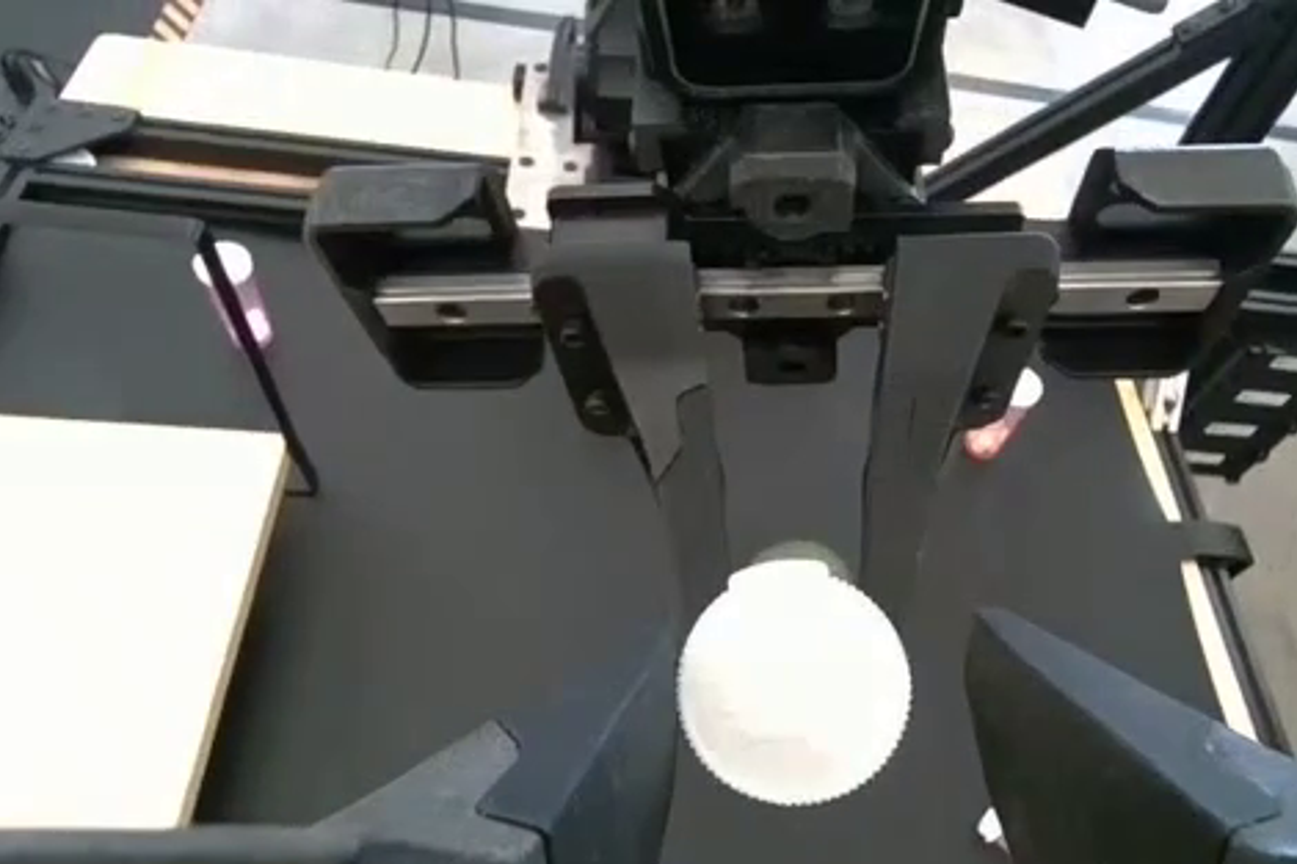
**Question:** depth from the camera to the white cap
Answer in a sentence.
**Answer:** The camera sees the white cap at a depth of 97 millimeters.

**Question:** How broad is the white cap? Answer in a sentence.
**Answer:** Side to side, the width of the white cap is about 26 millimeters.

